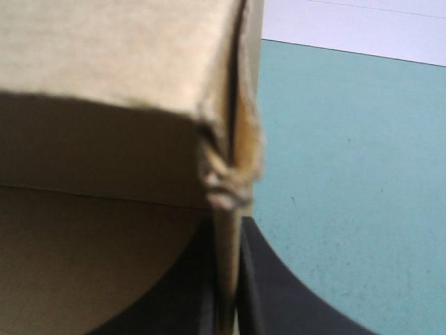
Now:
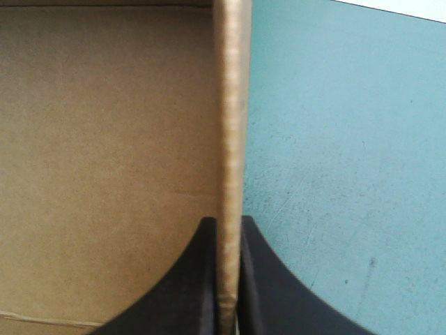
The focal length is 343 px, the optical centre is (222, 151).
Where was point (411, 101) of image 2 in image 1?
[344, 141]
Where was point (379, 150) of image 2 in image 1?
[314, 208]
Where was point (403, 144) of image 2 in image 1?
[346, 197]
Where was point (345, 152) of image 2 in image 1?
[266, 215]
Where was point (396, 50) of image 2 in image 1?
[313, 86]
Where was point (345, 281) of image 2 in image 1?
out of view
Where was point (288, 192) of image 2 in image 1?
hidden
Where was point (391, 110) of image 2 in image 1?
[321, 153]
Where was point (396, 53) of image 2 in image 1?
[315, 88]
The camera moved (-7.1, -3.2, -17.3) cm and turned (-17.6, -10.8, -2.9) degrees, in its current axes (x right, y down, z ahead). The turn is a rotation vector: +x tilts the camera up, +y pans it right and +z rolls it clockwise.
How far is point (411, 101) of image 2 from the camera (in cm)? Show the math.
Same point in image 1: (344, 141)
Lens distortion: small
Without the rotation = (344, 141) rotated by (17.6, 10.8, 2.9) degrees = (437, 34)
Shift in y = 34 - 101 = -67 px
Pixels from centre = 34 - 151 = -117 px
Depth = (focal length · move down - pixels from centre · move ahead) / shift = (343 · (-3.2) - (-117) · (-17.3)) / (-67) = (-1097.6 - 2024.1) / (-67) = -3121.7 / (-67) = 46.6 cm
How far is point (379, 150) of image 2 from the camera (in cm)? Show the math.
Same point in image 1: (314, 208)
Lens distortion: small
Without the rotation = (314, 208) rotated by (17.6, 10.8, 2.9) degrees = (387, 108)
Shift in y = 108 - 150 = -42 px
Pixels from centre = 108 - 151 = -43 px
Depth = (focal length · move down - pixels from centre · move ahead) / shift = (343 · (-3.2) - (-43) · (-17.3)) / (-42) = (-1097.6 - 743.9) / (-42) = -1841.5 / (-42) = 43.8 cm
